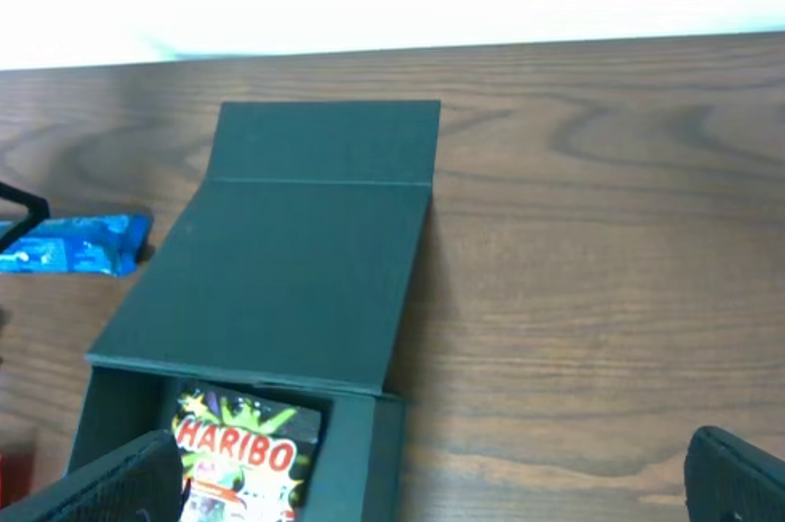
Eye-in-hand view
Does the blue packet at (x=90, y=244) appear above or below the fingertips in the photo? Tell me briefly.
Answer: The blue packet at (x=90, y=244) appears above the fingertips in the photo.
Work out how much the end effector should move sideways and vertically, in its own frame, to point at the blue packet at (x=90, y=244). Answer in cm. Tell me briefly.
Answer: Shift 27.2cm to the left and 7.5cm down.
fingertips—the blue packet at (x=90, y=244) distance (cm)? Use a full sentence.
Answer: From the fingertips, the distance to the blue packet at (x=90, y=244) comes to 42.3cm.
